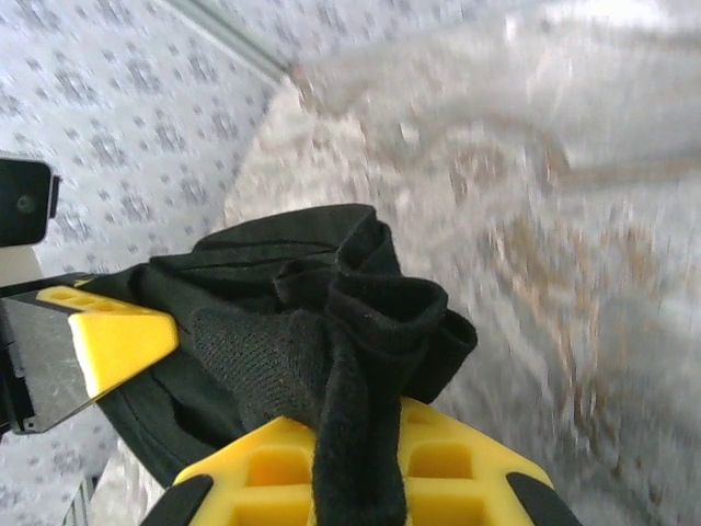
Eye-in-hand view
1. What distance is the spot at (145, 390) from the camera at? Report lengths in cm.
That's 20 cm.
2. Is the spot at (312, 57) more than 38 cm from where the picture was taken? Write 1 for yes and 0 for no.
1
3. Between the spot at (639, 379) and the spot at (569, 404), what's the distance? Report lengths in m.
Looks like 0.03 m.
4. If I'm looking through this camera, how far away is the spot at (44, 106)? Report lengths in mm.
I'd say 539 mm.
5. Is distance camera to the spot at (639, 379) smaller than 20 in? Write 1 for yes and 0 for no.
1
